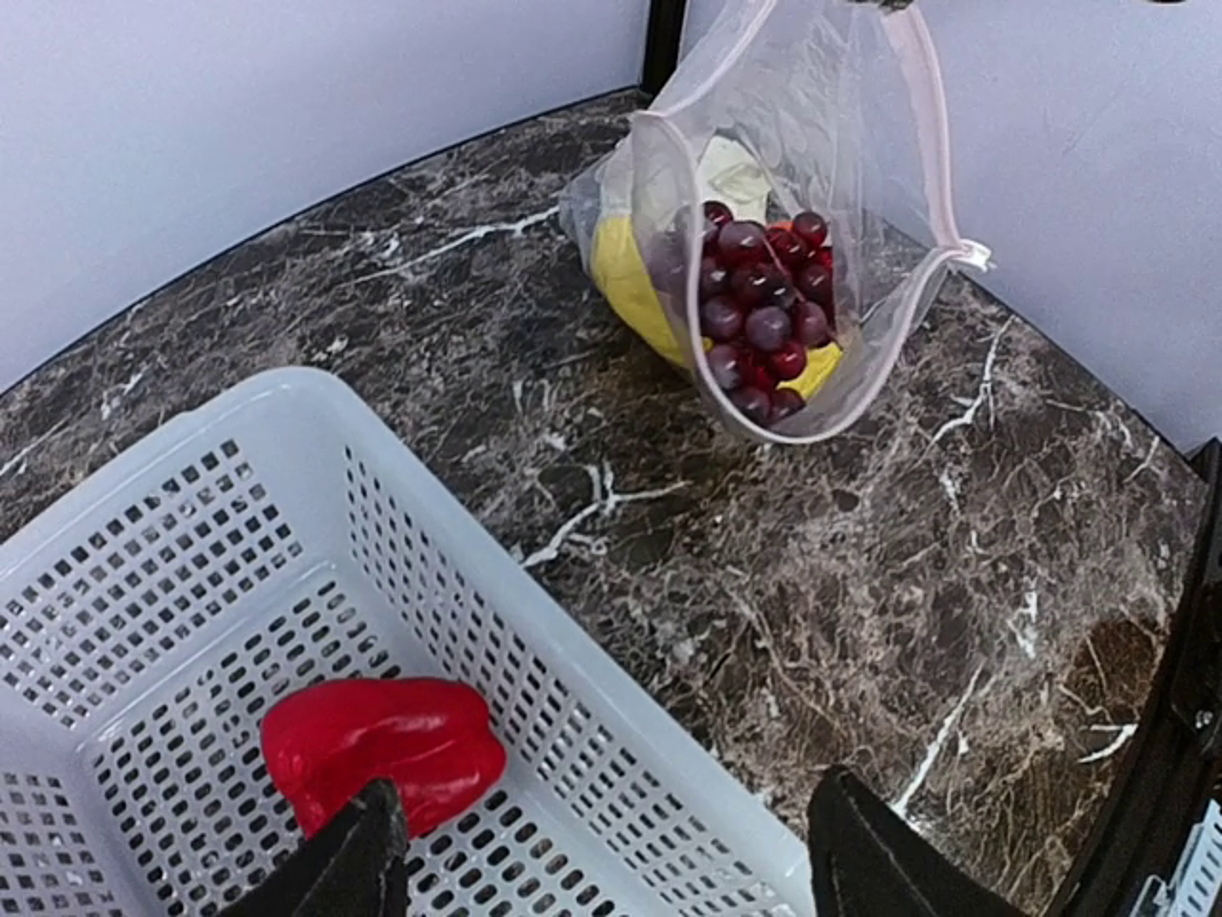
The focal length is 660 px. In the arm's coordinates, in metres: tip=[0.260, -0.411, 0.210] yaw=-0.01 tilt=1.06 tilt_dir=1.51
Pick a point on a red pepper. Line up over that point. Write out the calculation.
Red pepper: at (417, 734)
Going straight down, the gripper lands at: (569, 855)
Gap right in the image ~ -0.057 m
Gap up in the image ~ 0.039 m
Image right, in the arm's axes = (cos(yaw), sin(yaw)) = (cos(-0.01), sin(-0.01)) = (1.000, -0.010)
Image up, in the arm's axes = (-sin(yaw), cos(yaw)) = (0.010, 1.000)
Move = gap right * image right + gap up * image up = -0.057 * (1.000, -0.010) + 0.039 * (0.010, 1.000) = (-0.057, 0.040) m
New position = tip + move = (0.260, -0.411) + (-0.057, 0.040) = (0.203, -0.371) m
Distance to move = sqrt((-0.057)**2 + 0.040**2) = 0.070 m
Already lined up (within 0.02 m)? 0.070 >= 0.02, so no
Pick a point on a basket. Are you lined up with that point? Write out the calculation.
Basket: at (264, 553)
Going straight down, the gripper lands at: (569, 855)
Gap right in the image ~ -0.148 m
Gap up in the image ~ 0.124 m
Image right, in the arm's axes = (cos(yaw), sin(yaw)) = (cos(-0.01), sin(-0.01)) = (1.000, -0.010)
Image up, in the arm's axes = (-sin(yaw), cos(yaw)) = (0.010, 1.000)
Move = gap right * image right + gap up * image up = -0.148 * (1.000, -0.010) + 0.124 * (0.010, 1.000) = (-0.147, 0.125) m
New position = tip + move = (0.260, -0.411) + (-0.147, 0.125) = (0.113, -0.286) m
Distance to move = sqrt((-0.147)**2 + 0.125**2) = 0.193 m
Lined up (within 0.02 m)? 0.193 >= 0.02, so no
